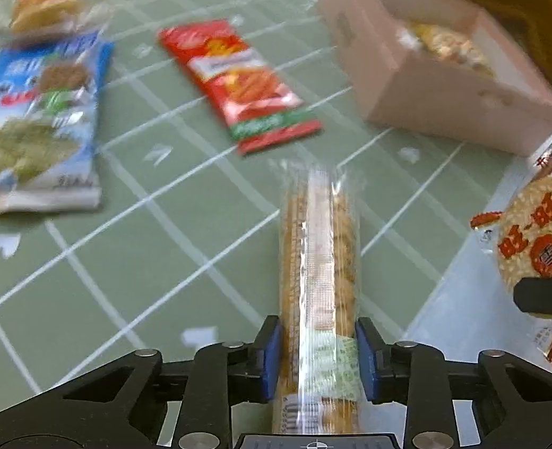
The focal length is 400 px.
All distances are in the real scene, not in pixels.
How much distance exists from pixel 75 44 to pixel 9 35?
9.1cm

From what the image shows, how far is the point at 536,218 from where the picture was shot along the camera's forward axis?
0.174 metres

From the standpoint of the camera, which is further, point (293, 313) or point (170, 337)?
point (170, 337)

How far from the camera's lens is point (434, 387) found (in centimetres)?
7.5

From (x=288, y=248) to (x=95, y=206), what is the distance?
0.103 metres

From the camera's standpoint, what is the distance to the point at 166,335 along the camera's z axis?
0.550 feet

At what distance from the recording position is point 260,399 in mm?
97

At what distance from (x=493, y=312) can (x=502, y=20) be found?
67.4 centimetres

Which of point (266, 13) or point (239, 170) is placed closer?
point (239, 170)

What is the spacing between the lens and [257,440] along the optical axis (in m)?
0.062

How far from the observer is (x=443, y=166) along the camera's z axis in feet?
0.943

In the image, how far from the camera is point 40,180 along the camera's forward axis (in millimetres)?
176

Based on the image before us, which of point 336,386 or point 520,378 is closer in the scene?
point 520,378

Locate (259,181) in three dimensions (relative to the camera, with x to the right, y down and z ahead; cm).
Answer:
(-0.9, -2.4, 22.9)

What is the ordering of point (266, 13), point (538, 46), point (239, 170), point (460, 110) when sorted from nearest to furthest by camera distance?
point (239, 170) → point (460, 110) → point (266, 13) → point (538, 46)

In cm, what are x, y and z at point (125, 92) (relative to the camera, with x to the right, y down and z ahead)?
(-10.2, -8.7, 24.3)

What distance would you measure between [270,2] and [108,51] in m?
0.192

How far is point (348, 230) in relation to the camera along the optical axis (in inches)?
6.45

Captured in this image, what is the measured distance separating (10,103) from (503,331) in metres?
0.338

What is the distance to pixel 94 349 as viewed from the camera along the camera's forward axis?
154 millimetres

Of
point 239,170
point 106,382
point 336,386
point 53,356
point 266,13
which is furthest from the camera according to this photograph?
point 266,13

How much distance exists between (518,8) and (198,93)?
0.725 metres

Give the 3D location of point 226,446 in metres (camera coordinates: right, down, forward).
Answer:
(-0.009, 0.038, 0.061)
